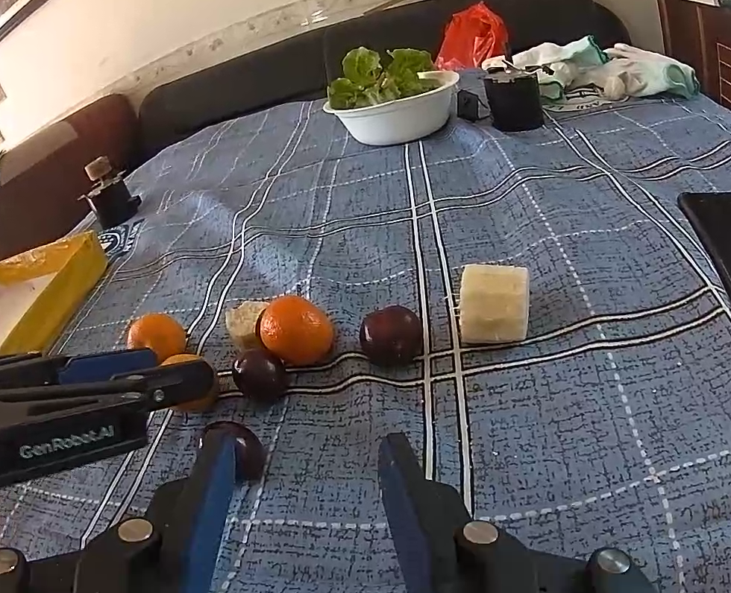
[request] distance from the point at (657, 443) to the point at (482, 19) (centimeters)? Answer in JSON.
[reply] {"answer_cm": 111.3}
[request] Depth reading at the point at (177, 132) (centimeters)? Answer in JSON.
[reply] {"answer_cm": 163.5}
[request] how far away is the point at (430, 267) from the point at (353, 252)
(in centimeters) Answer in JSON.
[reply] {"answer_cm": 6.4}
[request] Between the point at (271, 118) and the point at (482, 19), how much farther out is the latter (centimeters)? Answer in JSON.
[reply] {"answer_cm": 22.6}
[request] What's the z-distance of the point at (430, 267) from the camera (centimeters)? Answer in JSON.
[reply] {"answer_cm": 28.0}
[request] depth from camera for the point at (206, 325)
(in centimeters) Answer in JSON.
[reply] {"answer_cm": 29.2}
